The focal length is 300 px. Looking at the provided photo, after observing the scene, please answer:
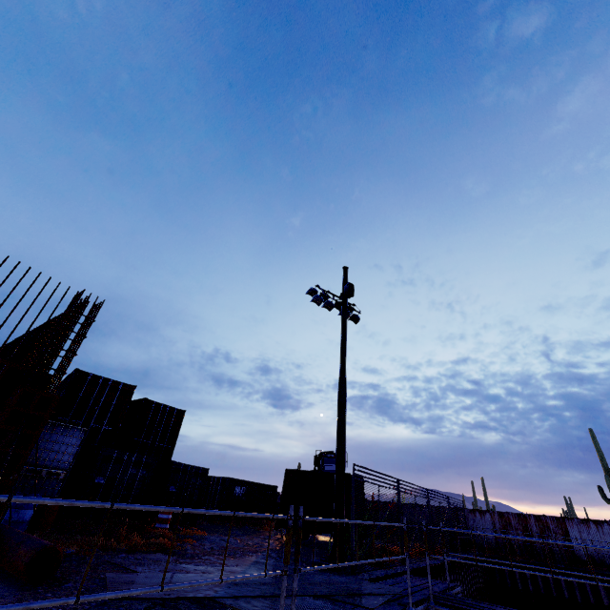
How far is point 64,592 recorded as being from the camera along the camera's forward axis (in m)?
4.49

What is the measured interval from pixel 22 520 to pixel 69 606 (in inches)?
215

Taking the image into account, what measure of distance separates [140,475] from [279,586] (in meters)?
9.43

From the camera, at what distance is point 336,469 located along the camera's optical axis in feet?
33.6

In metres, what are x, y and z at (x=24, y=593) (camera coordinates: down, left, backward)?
(4.05, 3.94, -4.28)

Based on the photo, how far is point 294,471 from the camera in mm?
14000

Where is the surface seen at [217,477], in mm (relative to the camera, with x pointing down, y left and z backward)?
(11929, 6014, -21031)

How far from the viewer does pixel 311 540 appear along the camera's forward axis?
15172mm

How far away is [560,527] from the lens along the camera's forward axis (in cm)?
1844

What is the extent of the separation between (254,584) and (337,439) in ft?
17.7

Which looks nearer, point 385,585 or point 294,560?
point 294,560

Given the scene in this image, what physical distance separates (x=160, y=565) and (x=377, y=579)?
5.41m

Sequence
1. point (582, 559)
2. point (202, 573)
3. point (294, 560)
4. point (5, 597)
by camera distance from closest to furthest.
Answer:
1. point (294, 560)
2. point (5, 597)
3. point (202, 573)
4. point (582, 559)

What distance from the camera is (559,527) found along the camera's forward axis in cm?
1845

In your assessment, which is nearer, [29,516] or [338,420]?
[29,516]

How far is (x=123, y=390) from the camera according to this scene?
13258 mm

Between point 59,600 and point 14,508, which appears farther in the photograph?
point 14,508

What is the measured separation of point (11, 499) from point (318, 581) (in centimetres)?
714

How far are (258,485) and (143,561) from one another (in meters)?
18.1

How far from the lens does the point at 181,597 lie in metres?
4.68

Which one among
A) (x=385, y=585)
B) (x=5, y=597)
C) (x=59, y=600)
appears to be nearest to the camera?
(x=59, y=600)

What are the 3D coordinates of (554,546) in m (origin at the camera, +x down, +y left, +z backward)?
(14.42, -14.88, -18.20)

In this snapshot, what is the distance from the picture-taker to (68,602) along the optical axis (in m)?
1.89
